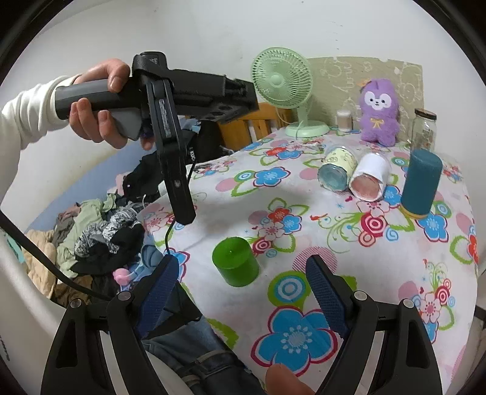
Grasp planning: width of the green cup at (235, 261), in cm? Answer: 5 centimeters
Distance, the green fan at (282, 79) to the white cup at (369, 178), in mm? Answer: 400 millimeters
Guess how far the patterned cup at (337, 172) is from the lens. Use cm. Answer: 30 centimeters
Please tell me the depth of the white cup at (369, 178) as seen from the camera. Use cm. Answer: 26 centimeters
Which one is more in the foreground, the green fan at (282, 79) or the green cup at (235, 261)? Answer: The green cup
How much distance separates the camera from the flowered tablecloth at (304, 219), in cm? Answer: 29 centimeters
